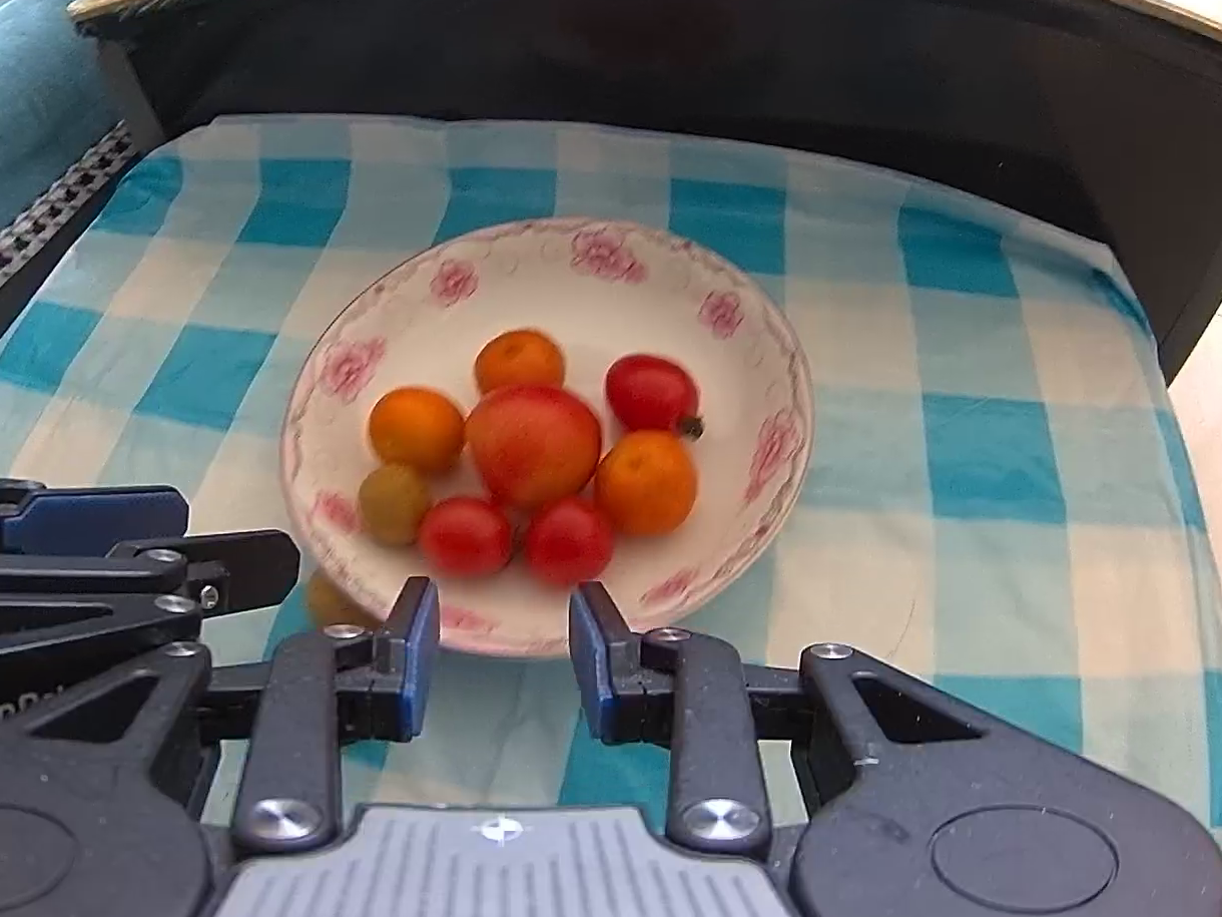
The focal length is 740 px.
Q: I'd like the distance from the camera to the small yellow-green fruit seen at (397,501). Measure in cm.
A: 24 centimeters.
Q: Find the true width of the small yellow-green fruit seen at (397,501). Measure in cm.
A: Close to 2 centimeters.
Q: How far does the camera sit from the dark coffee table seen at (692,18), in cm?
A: About 27 centimeters.
